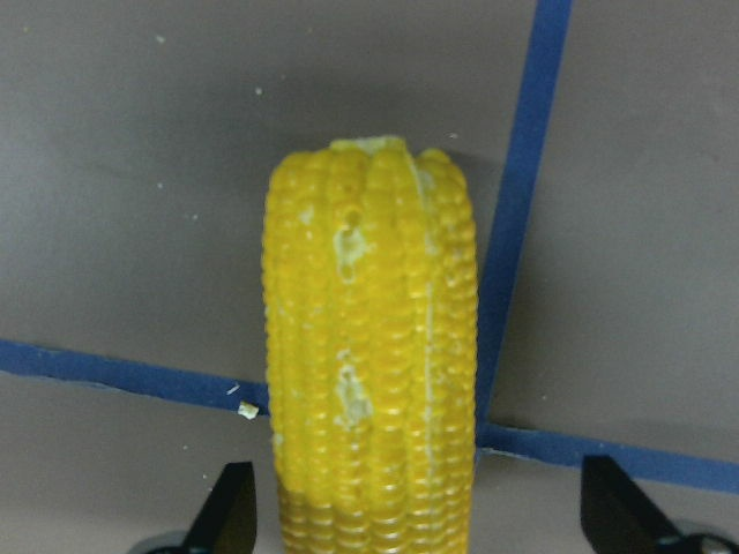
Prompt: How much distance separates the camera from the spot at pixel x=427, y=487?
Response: 11.8cm

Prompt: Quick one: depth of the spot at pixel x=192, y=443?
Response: 16.4cm

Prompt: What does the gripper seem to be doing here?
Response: It seems to be reaching down to pick up the object lying between its fingers.

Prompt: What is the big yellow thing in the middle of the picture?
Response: It is an ear of corn, possibly a toy one.

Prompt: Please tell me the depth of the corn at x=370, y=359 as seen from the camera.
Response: 11.3cm

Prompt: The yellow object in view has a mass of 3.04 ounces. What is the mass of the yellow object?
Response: The yellow object has a mass of 3.04 ounces.

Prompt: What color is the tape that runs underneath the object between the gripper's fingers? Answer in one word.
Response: Blue

